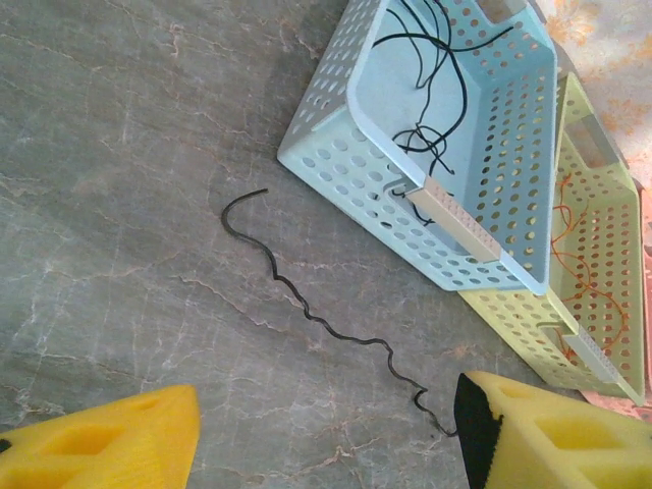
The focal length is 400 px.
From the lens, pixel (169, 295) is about 0.20 m away.
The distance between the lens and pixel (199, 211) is 0.22 m.
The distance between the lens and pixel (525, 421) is 0.07 m.
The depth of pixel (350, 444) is 0.26 m.
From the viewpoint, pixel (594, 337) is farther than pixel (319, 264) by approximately 0.17 m.
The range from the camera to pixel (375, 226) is 0.29 m.
